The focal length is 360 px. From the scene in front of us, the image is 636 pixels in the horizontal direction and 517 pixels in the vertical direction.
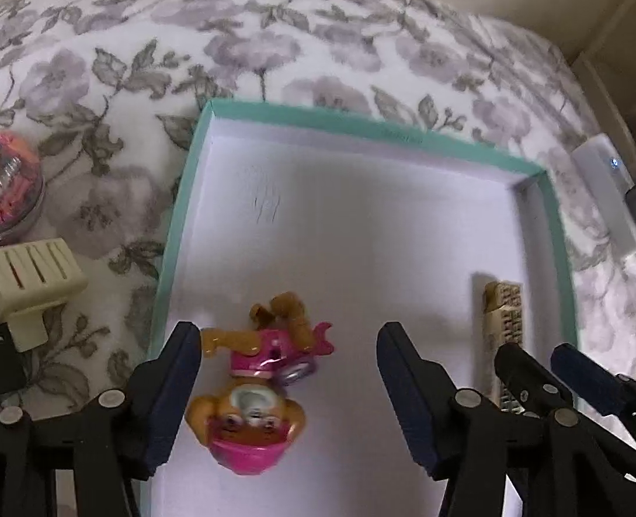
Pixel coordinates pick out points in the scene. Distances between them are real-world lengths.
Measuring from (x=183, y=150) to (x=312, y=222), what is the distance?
0.088 meters

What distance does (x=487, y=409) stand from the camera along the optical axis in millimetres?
73

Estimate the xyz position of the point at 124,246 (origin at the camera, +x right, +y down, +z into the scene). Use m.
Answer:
(-0.102, -0.005, 0.170)

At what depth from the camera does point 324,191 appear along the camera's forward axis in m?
0.200

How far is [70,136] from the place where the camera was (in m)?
0.182

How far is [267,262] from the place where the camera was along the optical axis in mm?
180

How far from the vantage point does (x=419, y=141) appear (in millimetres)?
202

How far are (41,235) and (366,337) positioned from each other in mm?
189

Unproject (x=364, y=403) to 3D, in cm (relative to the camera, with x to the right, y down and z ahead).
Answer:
(2.4, 7.2, 16.7)

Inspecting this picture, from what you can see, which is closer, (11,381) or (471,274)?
(11,381)

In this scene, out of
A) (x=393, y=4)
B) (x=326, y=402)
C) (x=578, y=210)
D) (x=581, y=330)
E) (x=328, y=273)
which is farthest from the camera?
(x=393, y=4)

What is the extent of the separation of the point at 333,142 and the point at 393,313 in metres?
0.104

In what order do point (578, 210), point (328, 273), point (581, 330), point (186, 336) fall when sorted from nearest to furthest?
point (186, 336), point (328, 273), point (581, 330), point (578, 210)

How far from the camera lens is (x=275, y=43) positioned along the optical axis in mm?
236

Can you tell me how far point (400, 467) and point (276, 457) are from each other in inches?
2.90

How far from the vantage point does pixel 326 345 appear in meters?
0.155

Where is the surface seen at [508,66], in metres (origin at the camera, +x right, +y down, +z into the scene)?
(0.203, -0.193, 0.296)

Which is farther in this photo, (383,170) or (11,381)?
(383,170)

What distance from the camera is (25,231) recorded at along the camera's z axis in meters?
0.154

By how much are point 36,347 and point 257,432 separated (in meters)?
0.126

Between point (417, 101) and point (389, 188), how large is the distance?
8.9 centimetres

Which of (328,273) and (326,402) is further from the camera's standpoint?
(328,273)

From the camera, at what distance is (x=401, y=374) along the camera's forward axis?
3.70 inches
